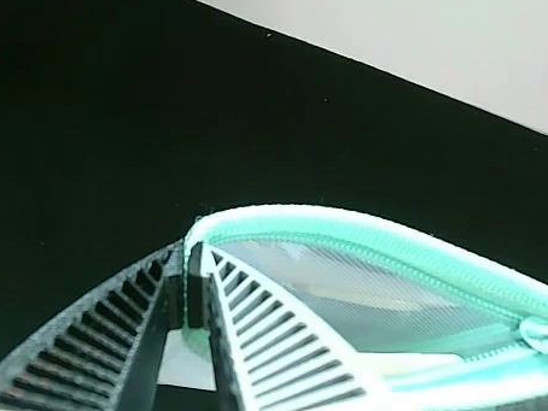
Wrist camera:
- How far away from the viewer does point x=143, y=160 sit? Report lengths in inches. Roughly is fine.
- Its depth is about 10 inches.
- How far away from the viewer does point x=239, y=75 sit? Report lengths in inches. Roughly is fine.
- Its depth is about 11 inches.
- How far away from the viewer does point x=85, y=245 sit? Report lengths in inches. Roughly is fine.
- Its depth is about 10 inches.
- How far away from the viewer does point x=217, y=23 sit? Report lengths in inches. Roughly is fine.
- Its depth is about 11 inches.
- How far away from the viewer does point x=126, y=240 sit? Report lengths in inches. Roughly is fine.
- Its depth is about 10 inches.
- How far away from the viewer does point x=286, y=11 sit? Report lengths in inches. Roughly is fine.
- Its depth is about 11 inches.
